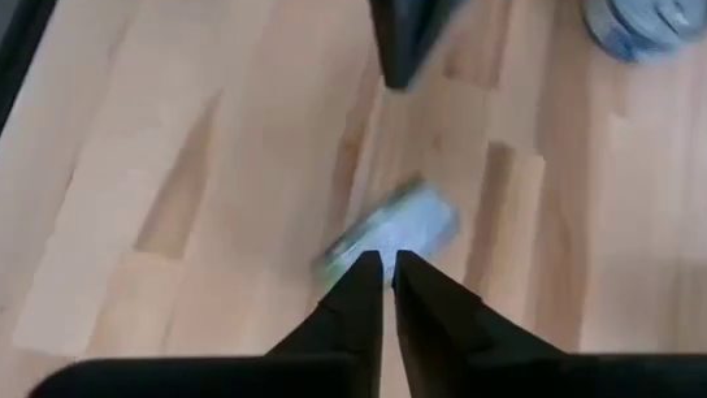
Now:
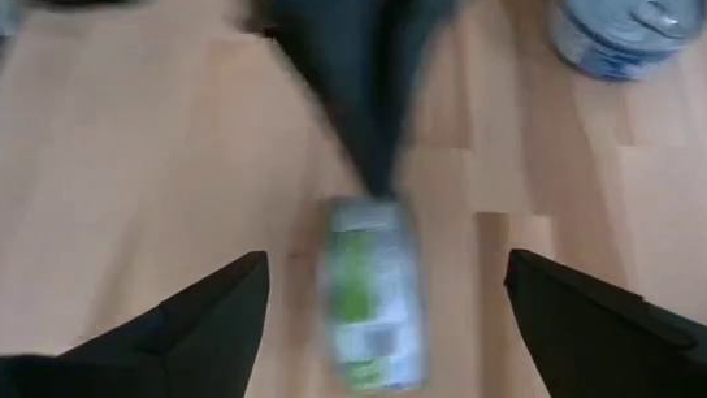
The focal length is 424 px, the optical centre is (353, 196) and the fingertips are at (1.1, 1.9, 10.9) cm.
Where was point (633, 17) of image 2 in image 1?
[656, 11]
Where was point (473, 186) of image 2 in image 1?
[492, 120]
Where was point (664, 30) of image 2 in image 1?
[675, 27]
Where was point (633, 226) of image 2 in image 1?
[604, 180]
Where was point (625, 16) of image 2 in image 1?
[650, 8]
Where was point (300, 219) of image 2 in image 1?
[355, 117]
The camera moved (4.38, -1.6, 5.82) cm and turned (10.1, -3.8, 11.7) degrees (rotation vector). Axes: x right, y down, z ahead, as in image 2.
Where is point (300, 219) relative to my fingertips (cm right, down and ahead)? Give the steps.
In image 1: (355, 117)
Lens distortion: small
Without the rotation = (355, 117) rotated by (-10.1, 3.8, -11.7) degrees = (374, 190)
Disparity in x = 374 - 300 = 74 px
Pixels from centre = 374 - 353 = 21 px
Depth = (focal length * move right - pixels from centre * move ahead) / disparity = (424 * 4.38 - 21 * 5.82) / 74 = (1857.12 - 122.22) / 74 = 1734.9 / 74 = 23.4 cm
Right of the camera = (x - centre x) * depth / focal length = (300 - 353) * 23.4 / 424 = -2.9 cm
Down from the camera = (y - centre y) * depth / focal length = (219 - 196) * 23.4 / 424 = 1.3 cm
Offset = (right, down, depth) - fingertips = (-2.9, 1.3, 23.4) - (1.1, 1.9, 10.9) = (-4.0, -0.6, 12.5) cm
If I closed now, would that point be between the fingertips? no
